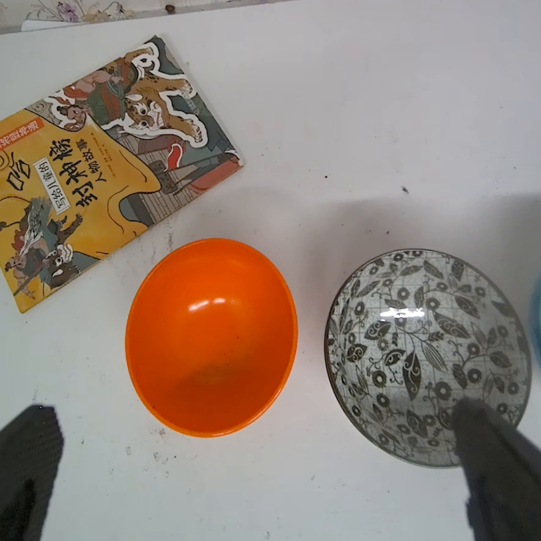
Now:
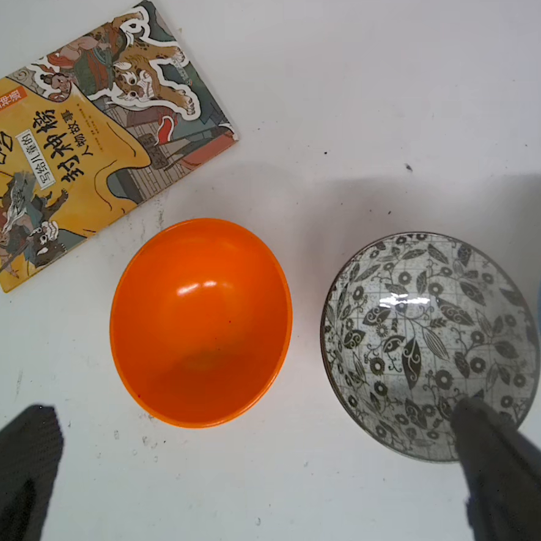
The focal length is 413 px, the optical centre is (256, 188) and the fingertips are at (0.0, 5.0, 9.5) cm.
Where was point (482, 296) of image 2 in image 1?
[476, 309]
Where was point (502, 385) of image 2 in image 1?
[498, 393]
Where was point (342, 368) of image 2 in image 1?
[346, 380]
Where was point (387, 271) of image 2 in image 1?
[386, 287]
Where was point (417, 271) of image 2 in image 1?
[415, 286]
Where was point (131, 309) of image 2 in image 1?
[144, 326]
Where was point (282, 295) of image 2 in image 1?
[288, 310]
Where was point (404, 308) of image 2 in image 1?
[403, 322]
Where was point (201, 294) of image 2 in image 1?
[211, 310]
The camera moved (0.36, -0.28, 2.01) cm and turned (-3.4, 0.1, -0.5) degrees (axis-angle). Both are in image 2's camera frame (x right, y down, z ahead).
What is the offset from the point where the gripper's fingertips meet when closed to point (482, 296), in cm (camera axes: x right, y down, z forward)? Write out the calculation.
Same point in image 1: (476, 309)
Lens distortion: small
With the camera's turn undone = (476, 309) rotated by (3.4, -0.1, 0.5) degrees = (471, 285)
Parallax in x = 471 − 482 = -11 px
Pixels from centre = 471 − 256 = 215 px
Depth = (focal length × move right − pixels from centre × move ahead) / parallax = (413 × 0.36 − 215 × 2.01) / (-11) = (148.68 − 432.15) / (-11) = -283.47 / (-11) = 25.8 cm
Right of the camera ≈ 14.2 cm
Down from the camera ≈ 6.3 cm
Offset = (right, down, depth) − fingertips = (14.2, 6.3, 25.8) − (0.0, 5.0, 9.5) = (14.2, 1.3, 16.3) cm
If I closed now, would that point be between the fingertips? no
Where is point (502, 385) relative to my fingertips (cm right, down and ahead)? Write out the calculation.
Same point in image 1: (498, 393)
Lens distortion: small
With the camera's turn undone = (498, 393) rotated by (3.4, -0.1, 0.5) degrees = (489, 365)
Parallax in y = 365 − 385 = -20 px
Pixels from centre = 365 − 188 = 177 px
Depth = (focal length × move down − pixels from centre × move ahead) / parallax = (413 × (-0.28) − 177 × 2.01) / (-20) = (-115.64 − 355.77) / (-20) = -471.41 / (-20) = 23.6 cm
Right of the camera ≈ 14.1 cm
Down from the camera ≈ 10.6 cm
Offset = (right, down, depth) − fingertips = (14.1, 10.6, 23.6) − (0.0, 5.0, 9.5) = (14.1, 5.6, 14.1) cm
If I closed now, would that point be between the fingertips? no
